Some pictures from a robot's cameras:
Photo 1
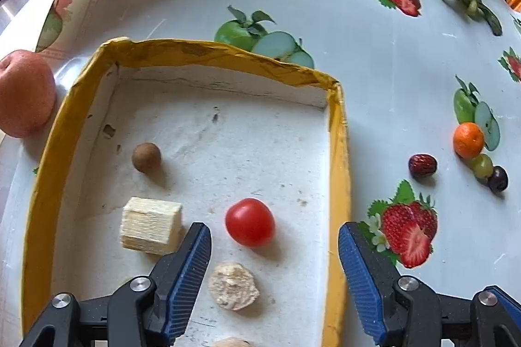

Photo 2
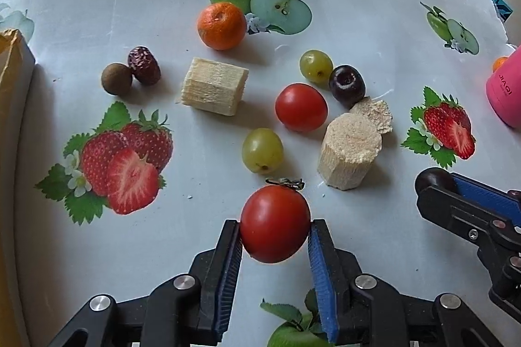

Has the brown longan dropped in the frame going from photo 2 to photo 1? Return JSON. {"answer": "yes"}
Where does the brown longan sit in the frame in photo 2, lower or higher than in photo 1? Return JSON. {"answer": "higher"}
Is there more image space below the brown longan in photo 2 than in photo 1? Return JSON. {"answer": "yes"}
